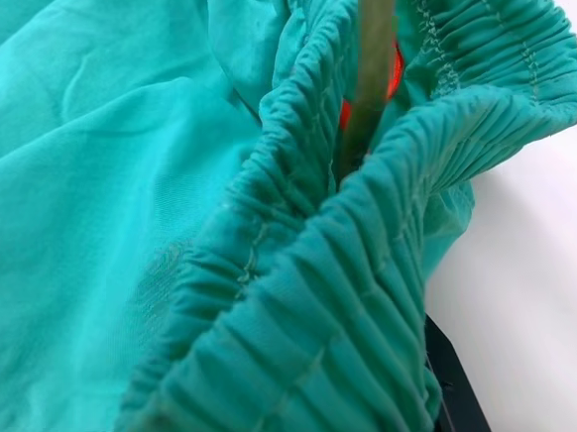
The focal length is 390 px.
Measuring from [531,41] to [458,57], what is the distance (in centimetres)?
1.4

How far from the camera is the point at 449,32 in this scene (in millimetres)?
84

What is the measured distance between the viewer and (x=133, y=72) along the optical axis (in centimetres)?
11.7

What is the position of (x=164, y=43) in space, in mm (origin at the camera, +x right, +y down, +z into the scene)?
(-39, -55, 124)

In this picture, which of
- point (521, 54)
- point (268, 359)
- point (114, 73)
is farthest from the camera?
point (114, 73)

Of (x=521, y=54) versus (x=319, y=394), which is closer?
(x=319, y=394)

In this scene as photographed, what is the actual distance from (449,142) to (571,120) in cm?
2.8

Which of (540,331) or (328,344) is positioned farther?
(540,331)

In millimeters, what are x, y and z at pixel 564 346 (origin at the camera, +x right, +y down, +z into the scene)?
(97, 46, 134)

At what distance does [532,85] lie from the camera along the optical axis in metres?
0.08

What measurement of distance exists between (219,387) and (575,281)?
0.465ft

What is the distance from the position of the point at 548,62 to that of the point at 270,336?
0.07 m

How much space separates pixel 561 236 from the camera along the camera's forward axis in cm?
14.1

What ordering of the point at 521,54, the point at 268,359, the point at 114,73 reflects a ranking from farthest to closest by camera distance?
the point at 114,73, the point at 521,54, the point at 268,359

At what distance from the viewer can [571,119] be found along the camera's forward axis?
0.07 m

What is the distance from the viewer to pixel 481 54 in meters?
0.08

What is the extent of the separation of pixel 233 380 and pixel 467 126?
0.173ft

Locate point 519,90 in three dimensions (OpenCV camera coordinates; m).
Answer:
(0.046, -0.025, 0.077)

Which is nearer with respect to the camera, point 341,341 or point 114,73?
point 341,341

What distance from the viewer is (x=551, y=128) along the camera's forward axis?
69 mm

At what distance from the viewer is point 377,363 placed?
0.06m

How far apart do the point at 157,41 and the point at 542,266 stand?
0.502 ft

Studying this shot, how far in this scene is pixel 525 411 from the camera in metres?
0.13
